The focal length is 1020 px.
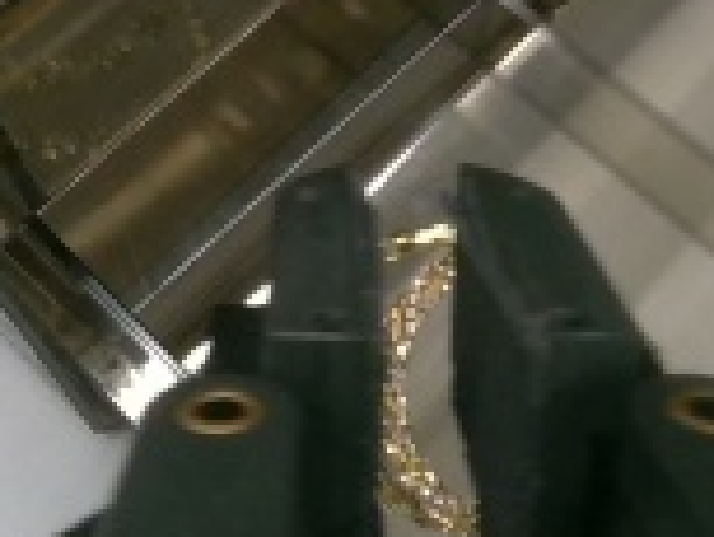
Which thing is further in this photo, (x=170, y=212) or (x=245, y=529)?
(x=170, y=212)

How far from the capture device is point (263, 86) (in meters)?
0.198

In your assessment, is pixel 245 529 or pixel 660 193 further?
pixel 660 193

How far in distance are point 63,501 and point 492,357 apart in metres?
0.108

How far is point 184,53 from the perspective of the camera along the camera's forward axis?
0.110 meters

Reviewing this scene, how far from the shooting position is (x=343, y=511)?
0.073m

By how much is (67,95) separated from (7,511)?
0.311ft

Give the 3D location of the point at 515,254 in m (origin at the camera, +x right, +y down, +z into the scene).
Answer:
(0.013, -0.001, 0.086)

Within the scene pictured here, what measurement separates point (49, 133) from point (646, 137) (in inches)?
5.27

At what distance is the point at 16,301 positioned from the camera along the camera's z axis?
0.115m

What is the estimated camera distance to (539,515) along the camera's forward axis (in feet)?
0.254

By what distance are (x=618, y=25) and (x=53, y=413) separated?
0.136 meters

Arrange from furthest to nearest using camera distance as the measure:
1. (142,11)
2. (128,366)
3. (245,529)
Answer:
(128,366)
(142,11)
(245,529)

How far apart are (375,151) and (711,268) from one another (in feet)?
0.215

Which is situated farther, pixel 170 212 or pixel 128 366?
pixel 170 212

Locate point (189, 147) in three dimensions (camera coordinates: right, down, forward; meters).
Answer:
(-0.032, -0.023, 0.193)

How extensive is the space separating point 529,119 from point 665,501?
0.466 ft

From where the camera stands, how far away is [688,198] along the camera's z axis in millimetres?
195

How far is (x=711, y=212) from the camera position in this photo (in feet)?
0.636

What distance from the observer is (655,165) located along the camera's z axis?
197 mm

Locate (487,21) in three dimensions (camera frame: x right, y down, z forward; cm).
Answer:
(2.7, -5.1, 20.9)

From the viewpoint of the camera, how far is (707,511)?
0.206 ft

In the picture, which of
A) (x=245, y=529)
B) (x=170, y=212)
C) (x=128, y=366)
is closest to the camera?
(x=245, y=529)
